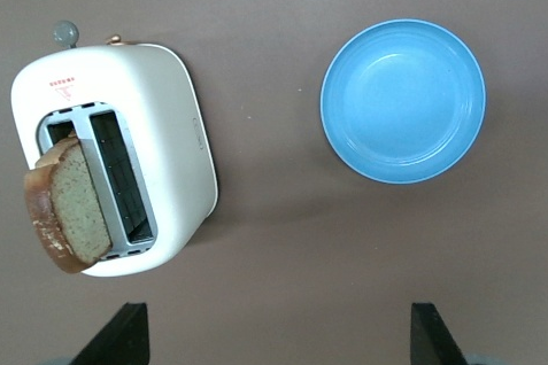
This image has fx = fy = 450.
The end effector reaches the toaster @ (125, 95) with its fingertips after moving 157 mm left, 85 mm up and 247 mm forward.
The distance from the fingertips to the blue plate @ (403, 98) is 426 mm.
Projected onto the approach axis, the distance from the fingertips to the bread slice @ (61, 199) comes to 201 mm.
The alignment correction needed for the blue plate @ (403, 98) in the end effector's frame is 127 mm right and 85 mm up.
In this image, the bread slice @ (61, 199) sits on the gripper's left.
